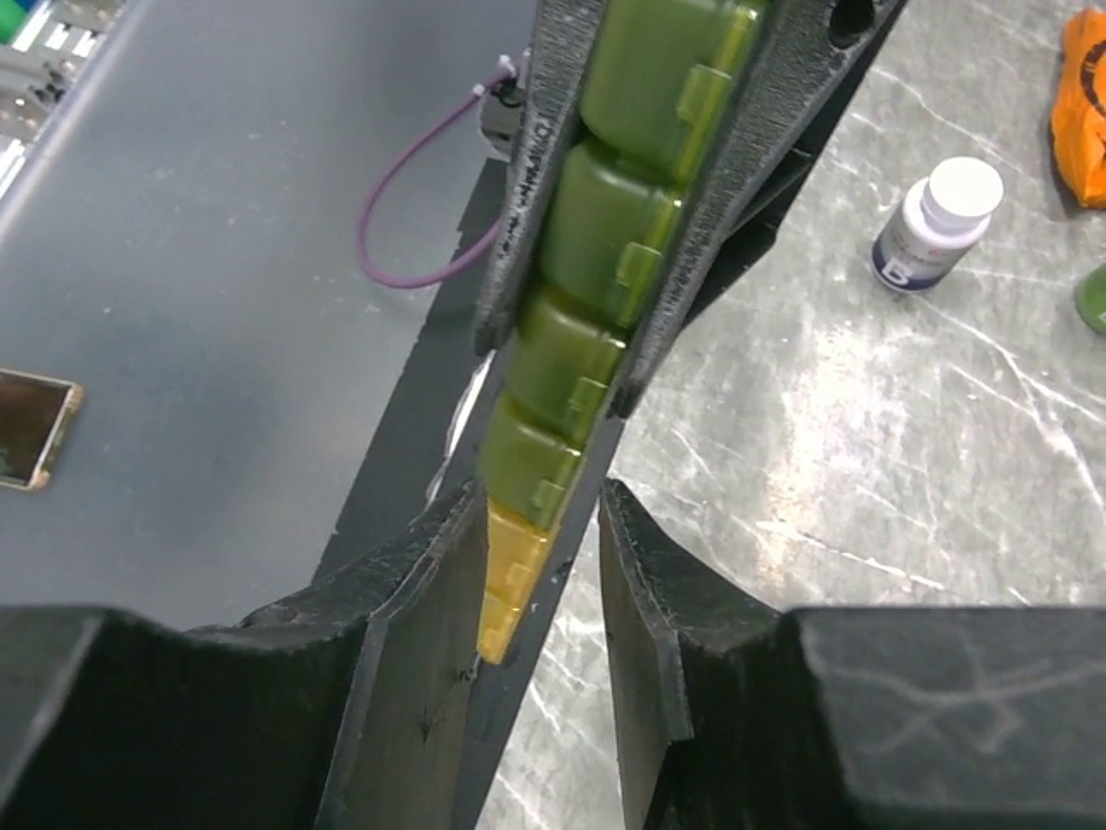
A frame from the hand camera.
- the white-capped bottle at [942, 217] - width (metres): 0.048
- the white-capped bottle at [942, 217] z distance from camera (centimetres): 38.7
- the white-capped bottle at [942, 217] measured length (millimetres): 92
